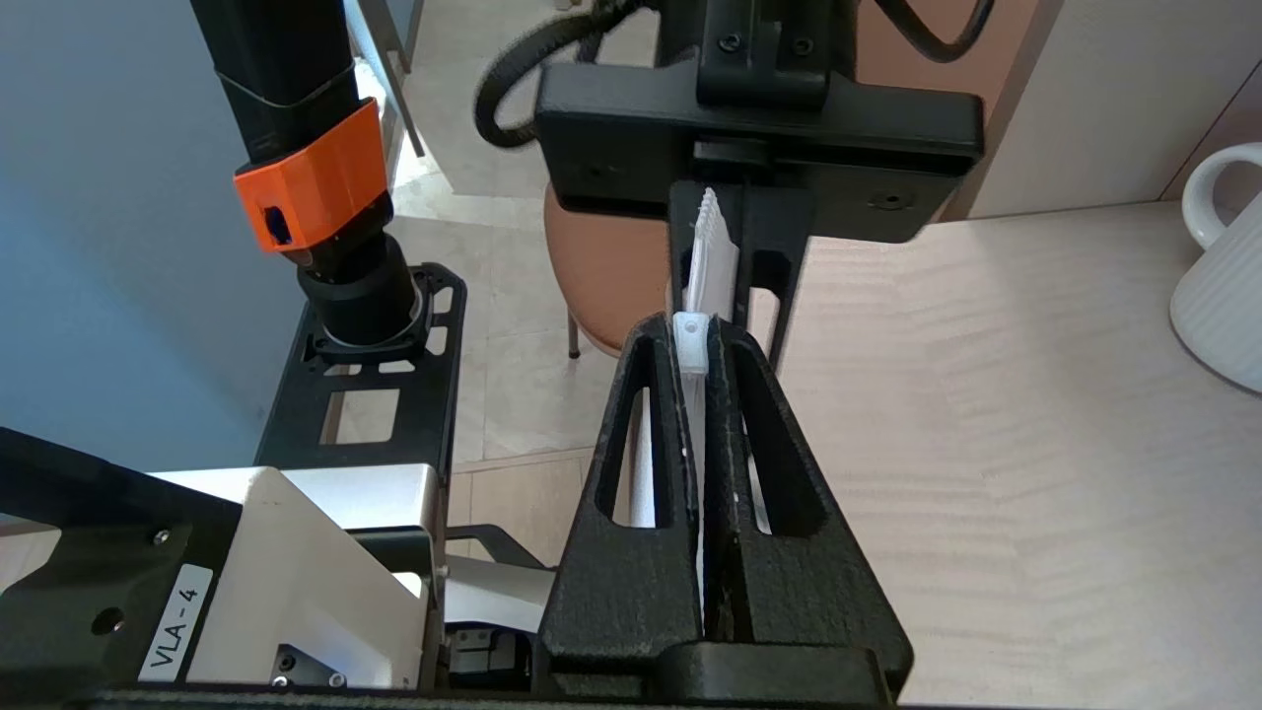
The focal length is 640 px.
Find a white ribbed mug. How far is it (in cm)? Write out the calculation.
Pixel: (1221, 296)
Edge pixels: (1215, 153), (1215, 374)
Span in pixels = 374 − 153 = 221 px
Real span ≈ 11.9 cm
Distance = focal length × real span / span in pixels = 640 × 11.9 / 221 = 34.5 cm
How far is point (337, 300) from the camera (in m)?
0.535
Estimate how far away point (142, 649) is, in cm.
20.0
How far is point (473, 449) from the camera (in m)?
1.293
